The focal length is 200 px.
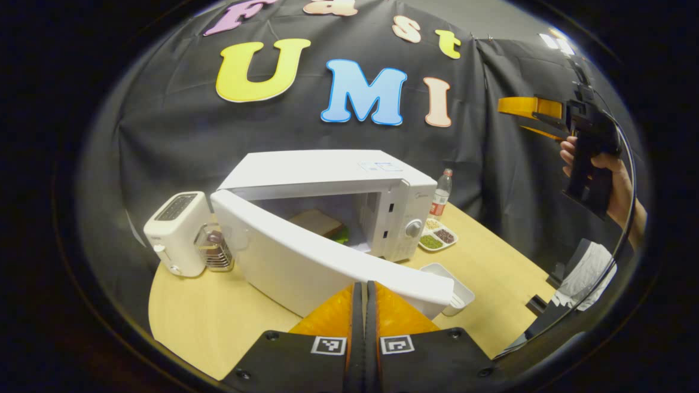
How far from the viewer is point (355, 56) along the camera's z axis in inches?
22.43

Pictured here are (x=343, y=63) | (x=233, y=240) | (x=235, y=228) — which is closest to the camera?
(x=235, y=228)

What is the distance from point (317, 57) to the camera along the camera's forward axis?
0.535 metres

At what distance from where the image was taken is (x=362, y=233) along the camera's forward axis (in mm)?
526

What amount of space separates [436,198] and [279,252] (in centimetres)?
59.1

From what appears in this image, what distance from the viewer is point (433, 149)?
855mm

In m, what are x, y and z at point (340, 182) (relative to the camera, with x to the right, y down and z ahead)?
(-0.016, -0.028, 0.342)

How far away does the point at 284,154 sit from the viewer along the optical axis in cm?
50.2

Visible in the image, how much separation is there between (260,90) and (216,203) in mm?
515

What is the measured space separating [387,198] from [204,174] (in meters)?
0.648

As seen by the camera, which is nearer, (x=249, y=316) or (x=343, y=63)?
(x=249, y=316)

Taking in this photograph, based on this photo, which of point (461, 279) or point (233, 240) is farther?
point (461, 279)

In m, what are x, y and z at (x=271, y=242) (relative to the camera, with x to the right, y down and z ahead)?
(-0.085, 0.056, 0.192)

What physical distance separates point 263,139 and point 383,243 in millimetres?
563

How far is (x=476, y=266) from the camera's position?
46.3 cm

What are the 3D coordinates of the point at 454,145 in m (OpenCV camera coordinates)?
(0.556, -0.315, 0.875)

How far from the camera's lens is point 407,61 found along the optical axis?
2.049 feet

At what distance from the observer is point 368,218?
0.470m

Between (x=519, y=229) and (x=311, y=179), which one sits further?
(x=519, y=229)

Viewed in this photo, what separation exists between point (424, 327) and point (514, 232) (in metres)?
1.141

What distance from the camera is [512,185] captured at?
2.463 feet

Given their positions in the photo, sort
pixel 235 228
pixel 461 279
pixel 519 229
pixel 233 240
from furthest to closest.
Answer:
pixel 519 229, pixel 461 279, pixel 233 240, pixel 235 228

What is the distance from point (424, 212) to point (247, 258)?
0.374m
